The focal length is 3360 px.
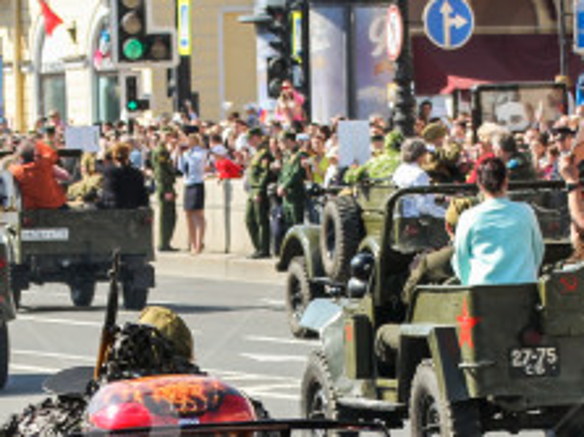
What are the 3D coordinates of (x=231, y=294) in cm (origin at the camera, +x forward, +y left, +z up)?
(3786, 68, -86)

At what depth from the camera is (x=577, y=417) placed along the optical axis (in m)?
17.2

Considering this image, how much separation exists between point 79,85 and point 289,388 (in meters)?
43.1

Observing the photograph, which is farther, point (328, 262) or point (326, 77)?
point (326, 77)

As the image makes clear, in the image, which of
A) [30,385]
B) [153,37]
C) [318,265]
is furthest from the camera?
[153,37]

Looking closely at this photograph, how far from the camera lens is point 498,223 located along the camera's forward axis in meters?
17.1

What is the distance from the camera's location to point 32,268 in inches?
1342

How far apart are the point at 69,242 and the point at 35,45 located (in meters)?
34.2

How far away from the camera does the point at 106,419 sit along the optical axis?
988 centimetres

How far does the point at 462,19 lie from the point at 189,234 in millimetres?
8497

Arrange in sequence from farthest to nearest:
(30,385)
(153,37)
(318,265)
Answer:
(153,37)
(318,265)
(30,385)

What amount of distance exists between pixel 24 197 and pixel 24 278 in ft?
3.69

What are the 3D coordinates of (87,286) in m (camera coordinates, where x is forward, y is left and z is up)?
(35.05, 2.13, -0.71)

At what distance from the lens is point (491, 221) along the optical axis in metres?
17.1

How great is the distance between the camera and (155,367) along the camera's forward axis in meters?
10.6

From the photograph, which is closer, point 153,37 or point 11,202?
point 11,202

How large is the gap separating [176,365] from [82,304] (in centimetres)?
2477

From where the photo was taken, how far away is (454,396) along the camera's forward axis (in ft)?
55.1

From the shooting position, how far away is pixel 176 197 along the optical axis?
45.9 metres

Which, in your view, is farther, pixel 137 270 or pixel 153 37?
pixel 153 37

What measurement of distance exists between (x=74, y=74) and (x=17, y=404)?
143 feet

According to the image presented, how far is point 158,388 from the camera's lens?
1001 cm

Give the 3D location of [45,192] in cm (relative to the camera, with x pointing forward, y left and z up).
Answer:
(3466, 254, 27)
